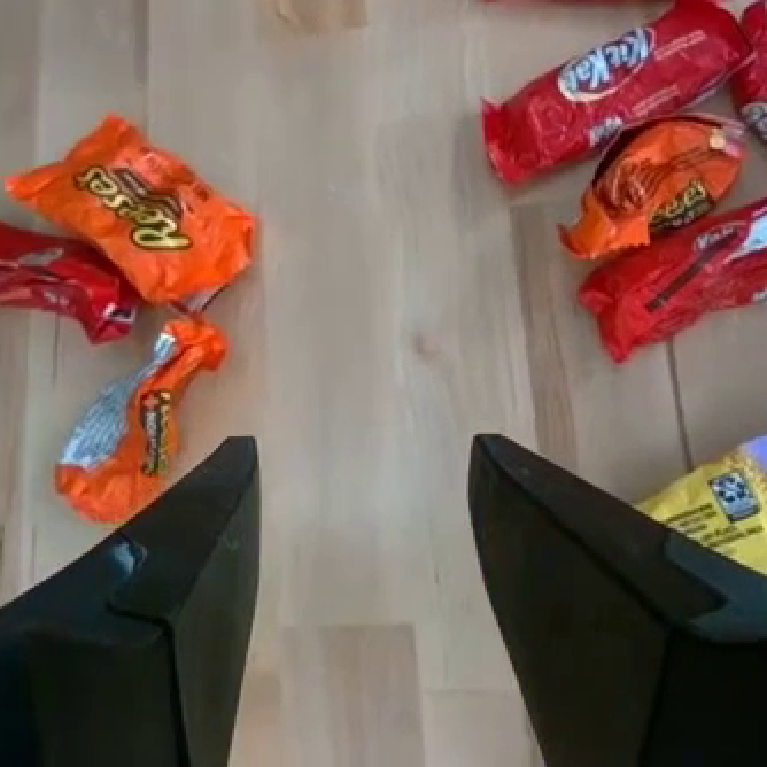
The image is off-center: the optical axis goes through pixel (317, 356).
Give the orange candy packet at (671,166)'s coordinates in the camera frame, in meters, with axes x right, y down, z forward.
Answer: (0.113, -0.057, 0.235)
